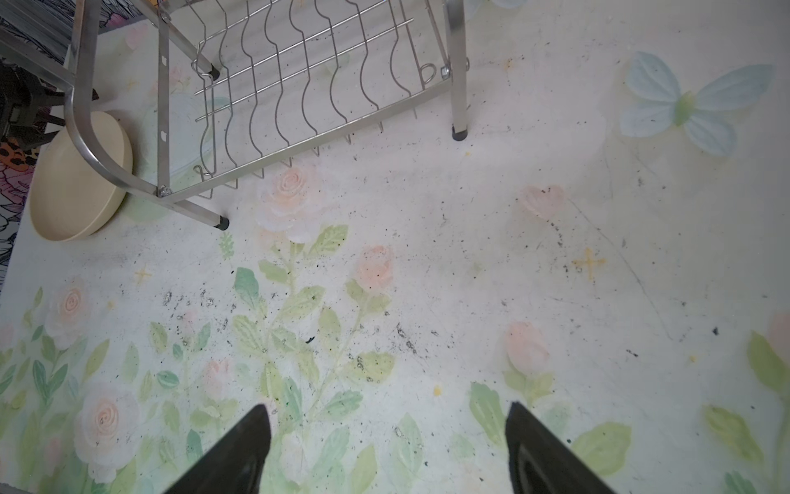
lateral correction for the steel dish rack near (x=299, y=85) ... Left.
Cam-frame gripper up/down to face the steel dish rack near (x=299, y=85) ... Up.
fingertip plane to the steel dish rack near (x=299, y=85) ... 0.37 m.
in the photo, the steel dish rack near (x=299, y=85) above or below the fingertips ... Above.
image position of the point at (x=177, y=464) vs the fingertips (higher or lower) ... Lower.
